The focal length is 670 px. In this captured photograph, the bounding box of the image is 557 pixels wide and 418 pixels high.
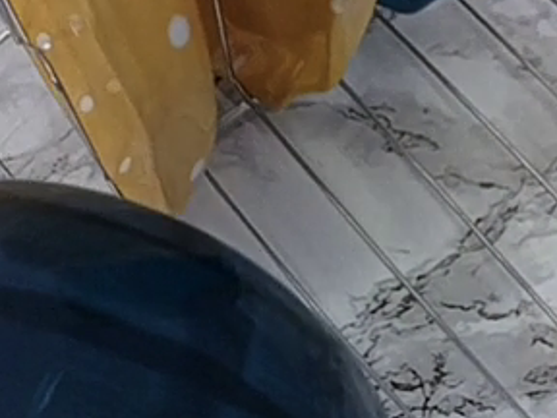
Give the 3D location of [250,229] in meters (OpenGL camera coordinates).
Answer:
(-0.011, -0.008, -0.265)

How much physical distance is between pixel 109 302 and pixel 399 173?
20.2 cm

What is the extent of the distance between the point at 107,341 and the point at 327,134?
21.0 centimetres

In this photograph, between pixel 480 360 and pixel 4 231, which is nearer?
pixel 4 231

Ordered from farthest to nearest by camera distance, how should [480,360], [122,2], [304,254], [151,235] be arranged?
[304,254] > [480,360] > [122,2] > [151,235]

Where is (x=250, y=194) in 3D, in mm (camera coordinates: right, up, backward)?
(-11, 6, -269)

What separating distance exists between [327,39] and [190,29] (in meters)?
0.048

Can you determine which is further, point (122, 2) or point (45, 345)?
point (122, 2)

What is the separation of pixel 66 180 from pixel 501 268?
0.187 meters

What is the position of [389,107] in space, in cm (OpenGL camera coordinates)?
(4.5, 4.1, -26.8)

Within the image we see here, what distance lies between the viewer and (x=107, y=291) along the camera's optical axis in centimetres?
7.1

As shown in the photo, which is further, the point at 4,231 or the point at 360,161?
the point at 360,161

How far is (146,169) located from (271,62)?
0.252 feet

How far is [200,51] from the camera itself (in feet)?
0.482

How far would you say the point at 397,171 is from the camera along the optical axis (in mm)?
260

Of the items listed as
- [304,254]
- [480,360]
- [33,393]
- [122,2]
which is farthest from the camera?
[304,254]

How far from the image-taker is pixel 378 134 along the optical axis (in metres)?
0.265

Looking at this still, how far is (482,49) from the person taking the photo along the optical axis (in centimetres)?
26.8

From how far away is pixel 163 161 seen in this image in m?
0.157

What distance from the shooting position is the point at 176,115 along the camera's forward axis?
15.0cm

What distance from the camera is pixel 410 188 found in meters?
0.257

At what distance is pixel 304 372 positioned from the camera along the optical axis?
78mm

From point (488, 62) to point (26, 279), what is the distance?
0.780ft
